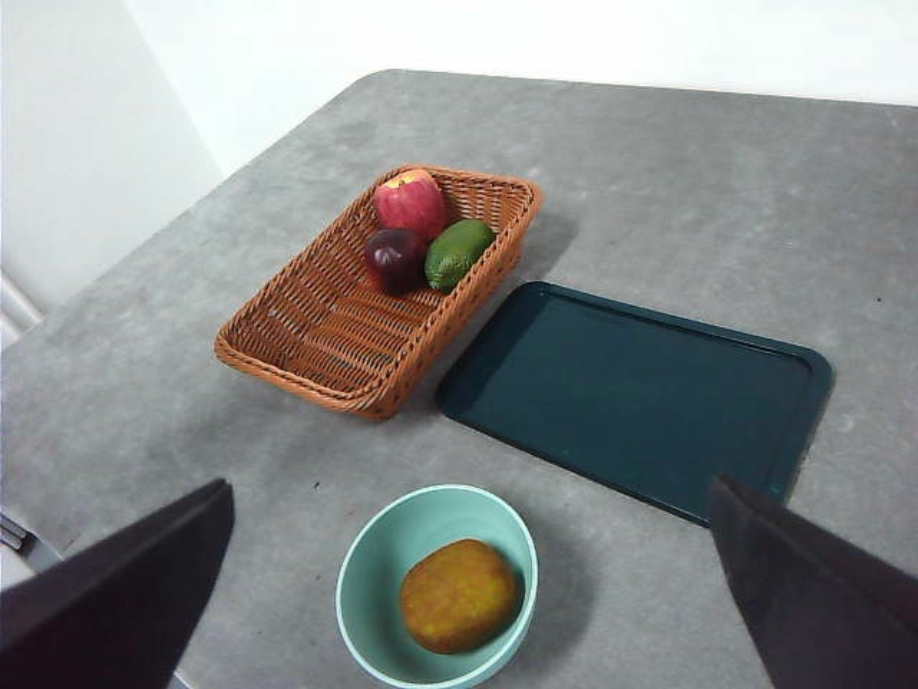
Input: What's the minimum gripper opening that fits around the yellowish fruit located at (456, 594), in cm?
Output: About 7.0 centimeters
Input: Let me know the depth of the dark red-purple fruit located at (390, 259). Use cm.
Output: About 59.0 centimeters
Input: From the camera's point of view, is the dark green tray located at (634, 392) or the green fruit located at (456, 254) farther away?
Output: The green fruit
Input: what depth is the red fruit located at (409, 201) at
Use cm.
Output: About 62.2 centimeters
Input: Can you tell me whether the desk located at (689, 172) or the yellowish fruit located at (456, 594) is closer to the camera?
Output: The yellowish fruit
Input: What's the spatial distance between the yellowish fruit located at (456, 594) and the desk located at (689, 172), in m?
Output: About 0.500 meters
